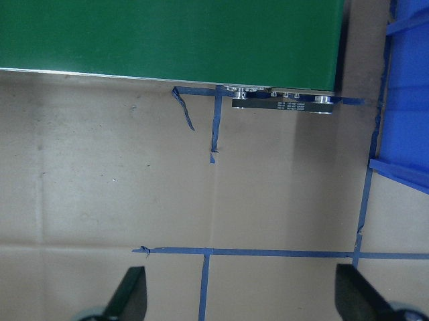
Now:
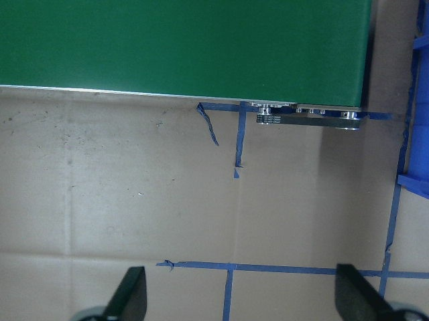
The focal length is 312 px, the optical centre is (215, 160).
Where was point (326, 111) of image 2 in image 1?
[300, 95]
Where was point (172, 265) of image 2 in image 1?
[148, 251]
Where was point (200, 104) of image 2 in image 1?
[175, 88]
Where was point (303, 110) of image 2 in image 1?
[277, 94]
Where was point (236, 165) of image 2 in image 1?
[212, 150]
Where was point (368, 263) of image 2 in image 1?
[341, 245]
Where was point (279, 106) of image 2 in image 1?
[254, 90]
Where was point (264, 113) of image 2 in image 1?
[240, 97]
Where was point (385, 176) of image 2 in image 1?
[358, 160]
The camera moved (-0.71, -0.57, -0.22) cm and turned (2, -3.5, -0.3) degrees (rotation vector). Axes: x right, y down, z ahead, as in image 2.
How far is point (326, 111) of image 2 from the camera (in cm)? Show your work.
Match in image 1: (300, 95)
Lens distortion: small
With the camera's turn undone = (300, 95) rotated by (-2, 3.5, 0.3) degrees = (321, 106)
Parallax in x = 321 − 326 = -5 px, too small to triangulate
Depth by eye ≈ 38.2 cm
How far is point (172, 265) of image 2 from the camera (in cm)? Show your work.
Match in image 1: (148, 251)
Lens distortion: small
With the camera's turn undone = (148, 251) rotated by (-2, 3.5, 0.3) degrees = (167, 262)
Parallax in x = 167 − 172 = -5 px, too small to triangulate
Depth by eye ≈ 47.6 cm
